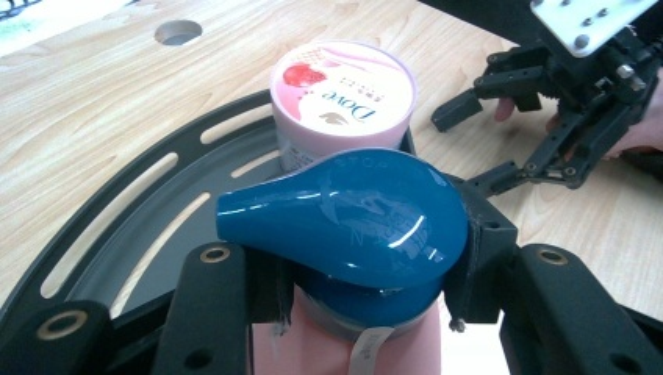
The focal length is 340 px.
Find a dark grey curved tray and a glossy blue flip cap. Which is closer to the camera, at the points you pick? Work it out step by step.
Dark grey curved tray: pixel (100, 227), depth ≈ 22.0 cm
Glossy blue flip cap: pixel (352, 213), depth ≈ 7.1 cm
Comparison: 7.1 < 22.0
Closer: glossy blue flip cap
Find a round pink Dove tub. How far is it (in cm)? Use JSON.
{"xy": [341, 97], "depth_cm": 21.4}
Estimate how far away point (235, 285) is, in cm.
6.3
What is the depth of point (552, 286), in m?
0.061
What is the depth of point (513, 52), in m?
0.260
